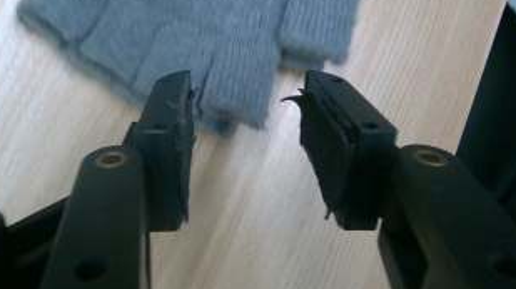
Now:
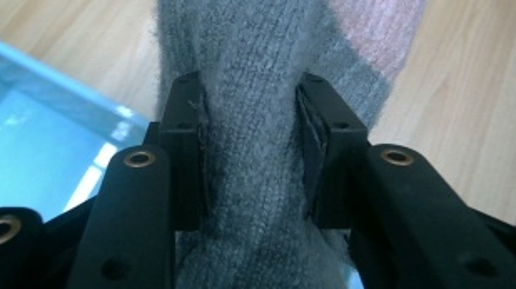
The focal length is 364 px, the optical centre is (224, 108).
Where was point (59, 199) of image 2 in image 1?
out of view
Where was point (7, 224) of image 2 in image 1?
on the gripper
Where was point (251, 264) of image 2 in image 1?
moved
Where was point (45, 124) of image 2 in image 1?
out of view
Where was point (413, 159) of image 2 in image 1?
on the gripper
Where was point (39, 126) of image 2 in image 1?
out of view
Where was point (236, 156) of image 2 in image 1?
moved
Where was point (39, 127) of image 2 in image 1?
out of view
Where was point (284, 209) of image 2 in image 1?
moved
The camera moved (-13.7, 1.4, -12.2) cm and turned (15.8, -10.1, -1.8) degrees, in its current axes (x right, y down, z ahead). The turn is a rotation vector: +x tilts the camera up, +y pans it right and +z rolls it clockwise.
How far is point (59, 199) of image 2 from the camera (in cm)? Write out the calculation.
Match in image 1: out of view, so can't triangulate
Estimated depth ≈ 25.0 cm
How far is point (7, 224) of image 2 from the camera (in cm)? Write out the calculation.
Match in image 1: it moves with the camera, so can't triangulate
Estimated depth ≈ 6.2 cm
